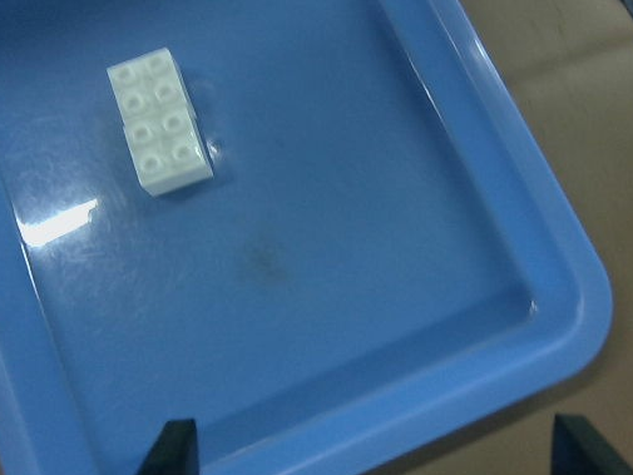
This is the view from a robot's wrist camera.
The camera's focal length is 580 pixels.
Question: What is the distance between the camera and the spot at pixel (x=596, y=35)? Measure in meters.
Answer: Its depth is about 0.301 m.

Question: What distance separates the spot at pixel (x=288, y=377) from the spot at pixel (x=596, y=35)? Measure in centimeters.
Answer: ~23.7 cm

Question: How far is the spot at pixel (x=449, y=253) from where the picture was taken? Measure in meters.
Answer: It's about 0.282 m away.

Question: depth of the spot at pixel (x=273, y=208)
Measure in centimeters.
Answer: Somewhere near 29.0 cm.

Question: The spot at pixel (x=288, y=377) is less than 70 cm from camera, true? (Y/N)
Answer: Y

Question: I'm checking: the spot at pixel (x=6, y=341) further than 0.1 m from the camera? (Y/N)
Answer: Y

